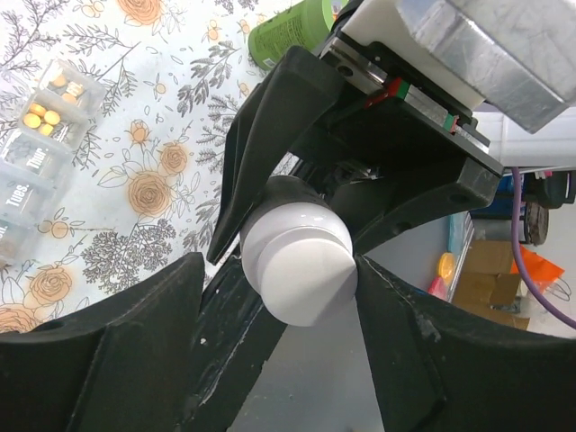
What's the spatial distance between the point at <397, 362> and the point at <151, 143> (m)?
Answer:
0.29 m
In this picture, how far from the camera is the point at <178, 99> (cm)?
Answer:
33 cm
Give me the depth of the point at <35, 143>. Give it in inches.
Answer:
9 in
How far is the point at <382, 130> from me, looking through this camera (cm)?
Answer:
15 cm
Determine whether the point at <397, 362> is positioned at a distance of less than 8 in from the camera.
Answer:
yep
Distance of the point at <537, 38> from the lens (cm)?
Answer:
7 cm
